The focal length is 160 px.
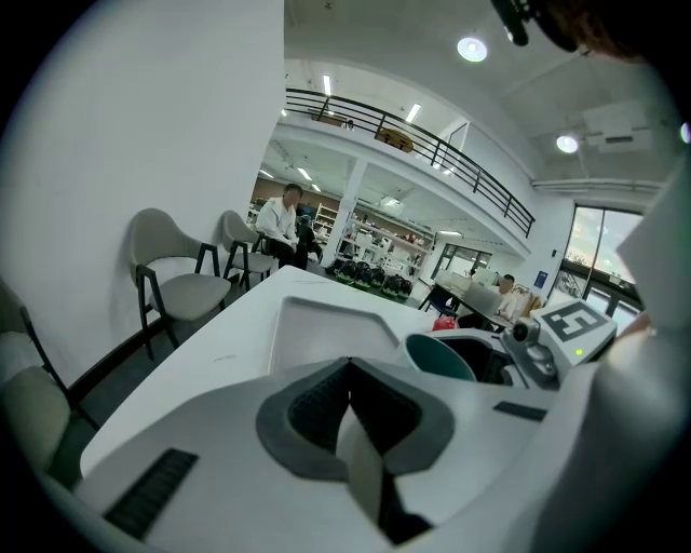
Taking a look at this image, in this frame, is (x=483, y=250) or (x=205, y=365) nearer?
(x=205, y=365)

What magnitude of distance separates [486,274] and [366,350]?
543.4 cm

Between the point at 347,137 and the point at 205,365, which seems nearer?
the point at 205,365

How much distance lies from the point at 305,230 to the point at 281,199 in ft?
6.484

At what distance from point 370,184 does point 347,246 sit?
224.8 cm

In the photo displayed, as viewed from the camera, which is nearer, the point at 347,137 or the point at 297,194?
the point at 297,194

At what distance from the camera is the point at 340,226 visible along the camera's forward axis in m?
3.107

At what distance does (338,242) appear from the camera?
3.239 meters

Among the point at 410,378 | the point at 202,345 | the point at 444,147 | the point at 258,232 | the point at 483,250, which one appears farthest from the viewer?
the point at 483,250

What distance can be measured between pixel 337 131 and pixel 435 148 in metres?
2.142

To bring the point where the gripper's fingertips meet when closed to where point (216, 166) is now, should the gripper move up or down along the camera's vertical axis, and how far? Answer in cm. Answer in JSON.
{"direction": "up", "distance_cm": 82.5}

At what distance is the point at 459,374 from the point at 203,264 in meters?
1.536

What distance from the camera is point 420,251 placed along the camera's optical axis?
3.506 metres

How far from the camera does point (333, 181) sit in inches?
188.59

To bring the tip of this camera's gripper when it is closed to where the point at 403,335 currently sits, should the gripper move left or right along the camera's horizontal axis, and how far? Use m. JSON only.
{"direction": "right", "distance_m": 0.154}

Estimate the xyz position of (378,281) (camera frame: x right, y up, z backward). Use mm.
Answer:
(676, -68, -3256)

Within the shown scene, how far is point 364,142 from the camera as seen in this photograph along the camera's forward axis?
2506 mm

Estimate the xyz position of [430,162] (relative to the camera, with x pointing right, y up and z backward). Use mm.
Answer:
(1937, 2634, -3005)

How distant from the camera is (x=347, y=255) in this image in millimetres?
3433

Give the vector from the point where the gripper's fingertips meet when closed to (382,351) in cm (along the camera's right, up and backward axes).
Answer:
(6.9, -9.8, -20.4)

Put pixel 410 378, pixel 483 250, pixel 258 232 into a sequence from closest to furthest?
pixel 410 378 < pixel 258 232 < pixel 483 250

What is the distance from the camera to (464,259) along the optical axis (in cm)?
500.0

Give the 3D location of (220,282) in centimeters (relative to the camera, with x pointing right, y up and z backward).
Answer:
(-73.2, -2.6, -82.6)

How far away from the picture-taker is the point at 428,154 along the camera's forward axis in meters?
2.921

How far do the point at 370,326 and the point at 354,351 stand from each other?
0.354ft

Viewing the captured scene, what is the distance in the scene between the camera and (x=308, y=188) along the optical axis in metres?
5.285

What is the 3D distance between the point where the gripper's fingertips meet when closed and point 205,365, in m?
0.208
